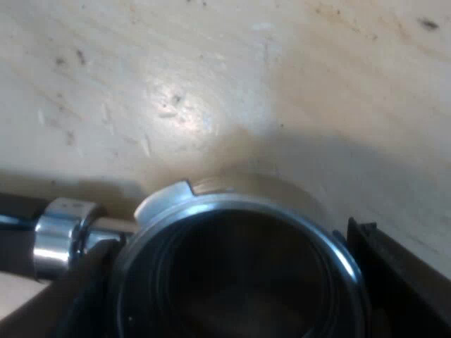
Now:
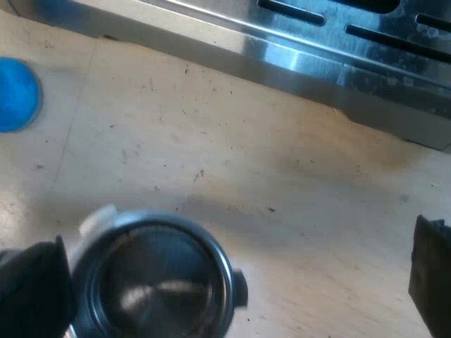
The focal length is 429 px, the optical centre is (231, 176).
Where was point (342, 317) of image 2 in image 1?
out of view
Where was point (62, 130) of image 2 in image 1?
out of view
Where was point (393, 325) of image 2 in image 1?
out of view
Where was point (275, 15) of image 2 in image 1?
out of view
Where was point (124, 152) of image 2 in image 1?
out of view
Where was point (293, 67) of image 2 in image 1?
out of view
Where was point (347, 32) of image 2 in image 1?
out of view
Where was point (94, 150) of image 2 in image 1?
out of view
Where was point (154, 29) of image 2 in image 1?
out of view
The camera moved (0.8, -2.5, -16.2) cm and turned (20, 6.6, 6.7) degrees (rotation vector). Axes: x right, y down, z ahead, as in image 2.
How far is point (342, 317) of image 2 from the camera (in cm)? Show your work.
Match in image 1: out of view, so can't triangulate
Depth by eye: about 27.7 cm
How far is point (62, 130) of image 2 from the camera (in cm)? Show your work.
Match in image 1: out of view, so can't triangulate
Depth by eye: about 29.5 cm
